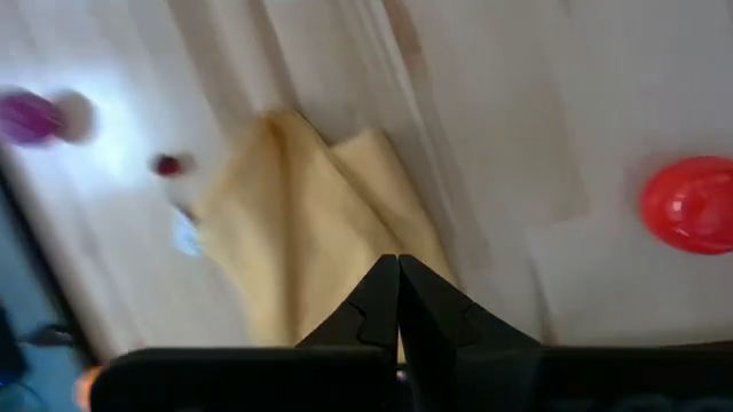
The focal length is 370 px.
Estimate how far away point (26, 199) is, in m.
0.45
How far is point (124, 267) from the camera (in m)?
0.42
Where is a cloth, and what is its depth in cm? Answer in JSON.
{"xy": [299, 218], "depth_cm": 28.3}
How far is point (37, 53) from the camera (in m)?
0.38
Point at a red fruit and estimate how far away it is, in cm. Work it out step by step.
Position in the image: (691, 205)
Endpoints: (684, 158), (684, 251)
Apparent span = 251 - 158 = 93 px
Real span ≈ 5.2 cm
Depth = focal length × real span / apparent span = 370 × 5.2 / 93 = 20.7 cm
